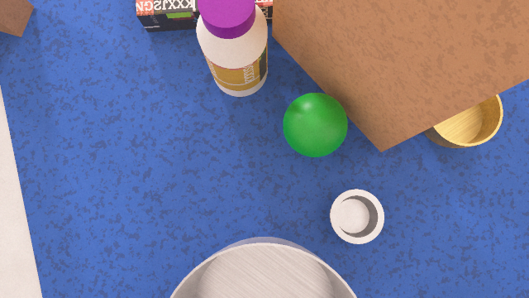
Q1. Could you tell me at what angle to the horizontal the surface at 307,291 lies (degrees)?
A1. approximately 0°

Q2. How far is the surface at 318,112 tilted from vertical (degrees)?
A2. approximately 82°

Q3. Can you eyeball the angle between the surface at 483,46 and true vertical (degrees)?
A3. approximately 0°

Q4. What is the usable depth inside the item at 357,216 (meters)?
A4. approximately 0.015 metres

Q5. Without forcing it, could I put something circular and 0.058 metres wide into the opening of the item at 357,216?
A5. no

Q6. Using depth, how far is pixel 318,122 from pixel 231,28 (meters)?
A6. approximately 0.084 metres

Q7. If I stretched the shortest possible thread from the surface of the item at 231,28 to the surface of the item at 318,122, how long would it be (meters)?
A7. approximately 0.029 metres

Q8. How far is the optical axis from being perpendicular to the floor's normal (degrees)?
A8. approximately 81°

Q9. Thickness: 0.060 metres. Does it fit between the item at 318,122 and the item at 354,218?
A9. no

